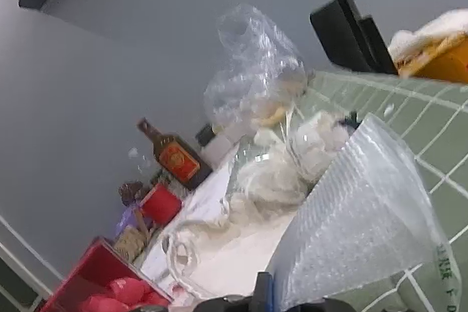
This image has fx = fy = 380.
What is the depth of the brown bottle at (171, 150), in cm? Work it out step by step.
Physical size ≈ 9.3 cm
Endpoints: (159, 163), (182, 140)
Apparent size = sqrt((182 - 159)^2 + (163 - 140)^2) = 33 px
Depth = focal length * physical size / apparent size = 380 * 9.3 / 33 = 107.1 cm
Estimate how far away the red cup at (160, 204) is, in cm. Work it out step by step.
Physical size ≈ 8.7 cm
Endpoints: (149, 218), (171, 193)
Apparent size = sqrt((171 - 149)^2 + (218 - 193)^2) = 33 px
Depth = focal length * physical size / apparent size = 380 * 8.7 / 33 = 100.2 cm
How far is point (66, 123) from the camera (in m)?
1.137
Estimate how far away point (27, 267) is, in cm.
130.5
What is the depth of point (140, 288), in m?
0.300
